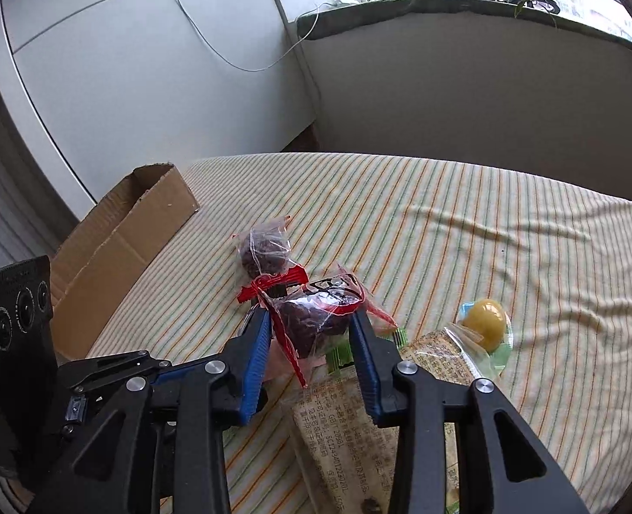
Tell me by how much the surface at <101, 181> is farther from the camera than the small yellow jelly cup @ <485, 319>. Measure in cm.
Answer: 18 cm
Which of the round table @ <500, 234> and the surface at <153, 248> is at the greater distance from the camera?
Answer: the surface at <153, 248>
Guess how far the dark round snack @ <312, 317> is from the lens. Measure in cm.
Answer: 11 cm
distance camera the open cardboard box @ <128, 239>
Measure in cm.
Answer: 22 cm
What's the range from the camera to the surface at <519, 149>? Measure in cm.
Answer: 45 cm
